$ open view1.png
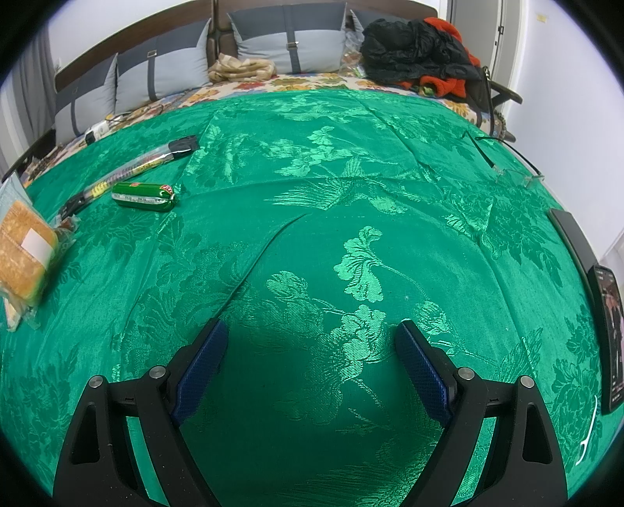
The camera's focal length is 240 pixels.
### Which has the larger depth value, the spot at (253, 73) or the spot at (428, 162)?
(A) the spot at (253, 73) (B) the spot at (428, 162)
A

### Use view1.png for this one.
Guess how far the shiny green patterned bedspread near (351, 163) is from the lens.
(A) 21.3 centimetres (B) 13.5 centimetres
A

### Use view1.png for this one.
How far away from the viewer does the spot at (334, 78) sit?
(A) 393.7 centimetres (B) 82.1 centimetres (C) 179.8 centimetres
B

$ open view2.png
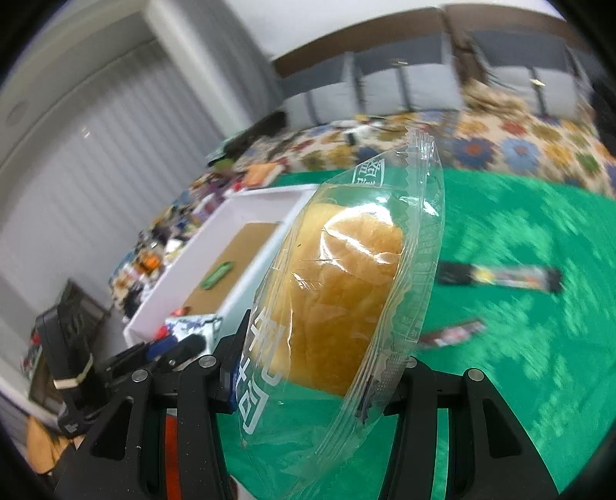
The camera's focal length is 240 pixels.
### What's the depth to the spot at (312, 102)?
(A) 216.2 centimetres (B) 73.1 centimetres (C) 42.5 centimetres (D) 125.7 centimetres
D

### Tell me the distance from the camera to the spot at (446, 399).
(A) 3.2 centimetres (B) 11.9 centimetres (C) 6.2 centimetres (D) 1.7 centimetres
C

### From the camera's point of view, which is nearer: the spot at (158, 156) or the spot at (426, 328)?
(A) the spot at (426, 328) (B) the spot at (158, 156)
A

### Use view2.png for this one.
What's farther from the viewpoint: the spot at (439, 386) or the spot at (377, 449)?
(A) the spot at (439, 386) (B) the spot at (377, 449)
B

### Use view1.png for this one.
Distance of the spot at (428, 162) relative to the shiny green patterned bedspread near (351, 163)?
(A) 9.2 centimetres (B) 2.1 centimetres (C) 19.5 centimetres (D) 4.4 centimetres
A

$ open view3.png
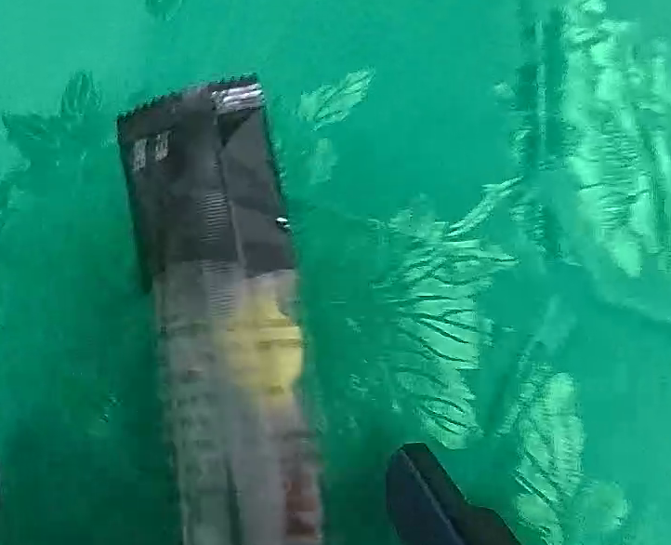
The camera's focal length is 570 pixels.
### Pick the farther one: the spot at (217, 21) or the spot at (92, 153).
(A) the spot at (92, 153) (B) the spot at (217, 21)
B

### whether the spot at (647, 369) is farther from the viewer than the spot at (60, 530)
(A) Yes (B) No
A

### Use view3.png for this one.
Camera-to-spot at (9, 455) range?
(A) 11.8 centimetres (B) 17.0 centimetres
A

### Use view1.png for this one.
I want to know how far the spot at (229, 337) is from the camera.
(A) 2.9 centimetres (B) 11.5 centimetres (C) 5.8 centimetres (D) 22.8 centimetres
B

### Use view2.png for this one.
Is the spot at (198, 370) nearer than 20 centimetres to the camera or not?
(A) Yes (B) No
A

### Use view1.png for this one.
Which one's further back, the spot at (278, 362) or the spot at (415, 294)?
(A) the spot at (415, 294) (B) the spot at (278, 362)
A

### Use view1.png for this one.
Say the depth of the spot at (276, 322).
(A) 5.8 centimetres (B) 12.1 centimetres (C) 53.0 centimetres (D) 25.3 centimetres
B

